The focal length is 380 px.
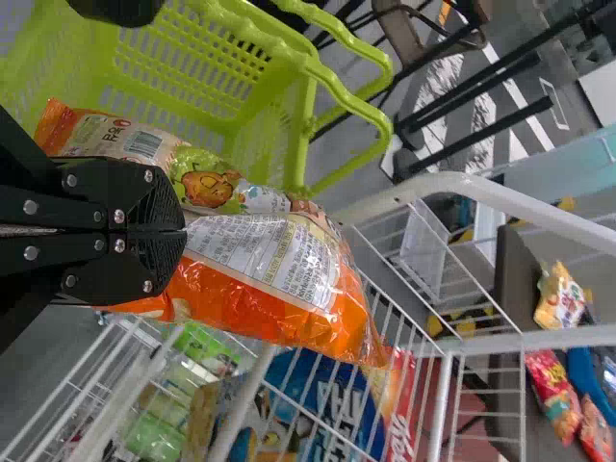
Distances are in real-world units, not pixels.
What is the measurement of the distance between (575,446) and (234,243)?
1.329 metres

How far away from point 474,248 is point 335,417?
1517 millimetres

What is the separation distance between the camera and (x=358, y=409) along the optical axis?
0.412 meters

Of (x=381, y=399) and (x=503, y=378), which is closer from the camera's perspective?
(x=381, y=399)

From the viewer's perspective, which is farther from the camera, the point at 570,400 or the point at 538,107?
the point at 538,107

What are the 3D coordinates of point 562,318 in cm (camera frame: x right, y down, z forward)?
(81.4, 29.2, 122.2)

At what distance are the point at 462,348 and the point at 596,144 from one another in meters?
1.977

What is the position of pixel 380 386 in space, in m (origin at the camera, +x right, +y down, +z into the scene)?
(0.077, 0.179, 0.428)

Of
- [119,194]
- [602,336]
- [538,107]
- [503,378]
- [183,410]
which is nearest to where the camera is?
[119,194]

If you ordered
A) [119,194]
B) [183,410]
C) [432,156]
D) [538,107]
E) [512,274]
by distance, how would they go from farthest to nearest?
[432,156] > [538,107] > [512,274] > [183,410] > [119,194]

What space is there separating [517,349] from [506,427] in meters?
0.621

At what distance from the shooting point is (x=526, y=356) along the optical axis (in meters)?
1.026

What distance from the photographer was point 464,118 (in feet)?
11.078

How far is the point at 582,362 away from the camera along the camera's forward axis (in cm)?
121.8

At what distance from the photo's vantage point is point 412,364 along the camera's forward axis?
463mm

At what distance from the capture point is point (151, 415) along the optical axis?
0.695 m

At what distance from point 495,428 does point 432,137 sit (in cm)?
232.4

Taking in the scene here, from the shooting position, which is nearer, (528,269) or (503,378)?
(503,378)

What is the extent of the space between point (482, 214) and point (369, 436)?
1696mm

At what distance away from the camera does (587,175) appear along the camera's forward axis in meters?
1.895

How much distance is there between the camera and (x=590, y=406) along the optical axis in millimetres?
1142

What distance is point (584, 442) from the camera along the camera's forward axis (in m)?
1.080

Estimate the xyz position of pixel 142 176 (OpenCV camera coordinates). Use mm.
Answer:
(-65, -20, 145)
